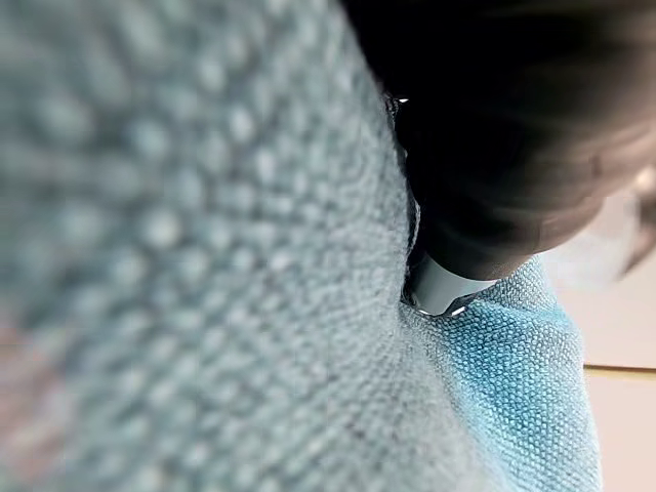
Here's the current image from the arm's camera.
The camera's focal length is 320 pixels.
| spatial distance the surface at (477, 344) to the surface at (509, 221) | 0.05 meters |
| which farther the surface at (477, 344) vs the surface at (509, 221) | the surface at (477, 344) |
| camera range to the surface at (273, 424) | 0.06 meters |
